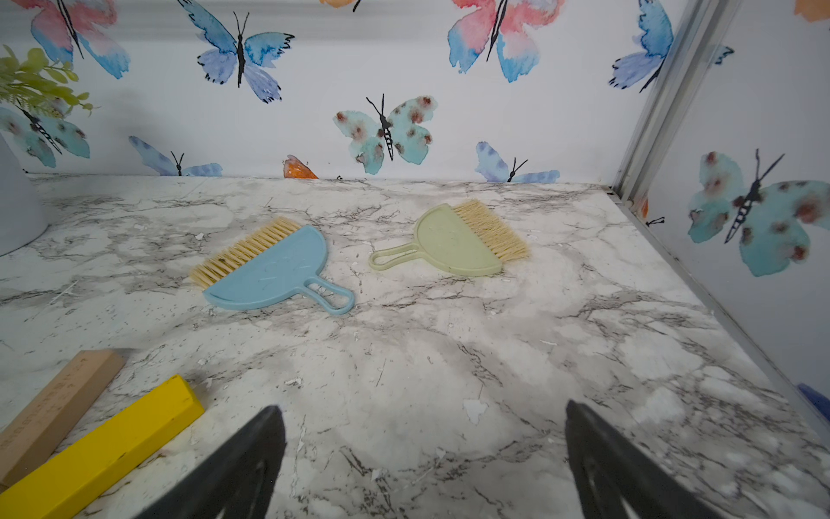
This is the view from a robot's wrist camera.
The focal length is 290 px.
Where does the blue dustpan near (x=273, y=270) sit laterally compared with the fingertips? It comes to 0.143 metres to the left.
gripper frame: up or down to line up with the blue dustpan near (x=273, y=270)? The gripper should go down.
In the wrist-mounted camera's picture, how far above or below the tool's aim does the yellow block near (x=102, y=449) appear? Approximately 0.077 metres down.
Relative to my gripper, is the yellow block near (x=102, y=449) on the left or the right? My answer: left.
